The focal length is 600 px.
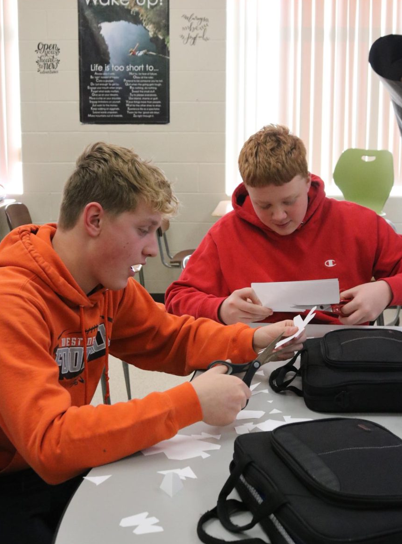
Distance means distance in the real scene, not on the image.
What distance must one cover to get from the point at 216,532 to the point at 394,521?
0.21 metres

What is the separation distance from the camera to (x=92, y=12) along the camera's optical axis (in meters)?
4.48

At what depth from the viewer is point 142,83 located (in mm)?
4563

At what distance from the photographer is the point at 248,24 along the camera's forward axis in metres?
4.54

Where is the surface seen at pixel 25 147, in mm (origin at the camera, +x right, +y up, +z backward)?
(-1381, 978, -4710)

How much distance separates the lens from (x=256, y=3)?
14.8ft

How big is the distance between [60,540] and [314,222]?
4.40 feet

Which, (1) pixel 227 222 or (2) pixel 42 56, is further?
(2) pixel 42 56

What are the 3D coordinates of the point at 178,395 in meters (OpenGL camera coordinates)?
(-0.04, -0.20, -0.98)

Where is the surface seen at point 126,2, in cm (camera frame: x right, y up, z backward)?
(-55, 201, -447)

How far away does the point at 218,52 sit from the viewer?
4.50 m

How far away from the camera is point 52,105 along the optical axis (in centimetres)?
464

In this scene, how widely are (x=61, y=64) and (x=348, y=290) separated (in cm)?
370

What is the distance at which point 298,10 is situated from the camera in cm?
451

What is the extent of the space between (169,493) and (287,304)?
782 mm

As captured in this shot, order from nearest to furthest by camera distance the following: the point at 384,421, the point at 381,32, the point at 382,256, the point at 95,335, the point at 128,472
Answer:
the point at 128,472 < the point at 384,421 < the point at 95,335 < the point at 382,256 < the point at 381,32

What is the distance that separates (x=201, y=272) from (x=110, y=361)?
6.68 ft

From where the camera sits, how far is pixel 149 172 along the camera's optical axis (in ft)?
4.05

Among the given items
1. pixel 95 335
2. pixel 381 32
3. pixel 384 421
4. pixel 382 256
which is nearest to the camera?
pixel 384 421

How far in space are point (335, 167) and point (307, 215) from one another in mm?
2621

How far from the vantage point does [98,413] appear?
0.93 meters

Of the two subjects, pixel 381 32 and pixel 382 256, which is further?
pixel 381 32

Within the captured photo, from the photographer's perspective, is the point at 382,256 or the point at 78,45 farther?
the point at 78,45
